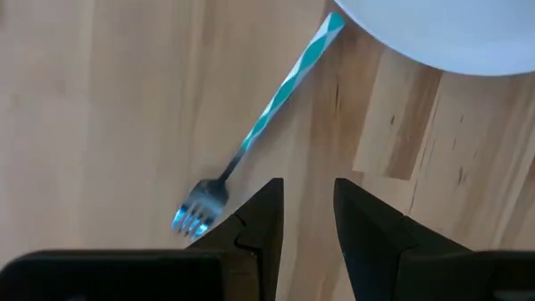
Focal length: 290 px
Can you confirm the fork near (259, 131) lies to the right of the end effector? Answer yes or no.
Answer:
no
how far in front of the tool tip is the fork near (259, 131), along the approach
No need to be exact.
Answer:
8 centimetres forward.
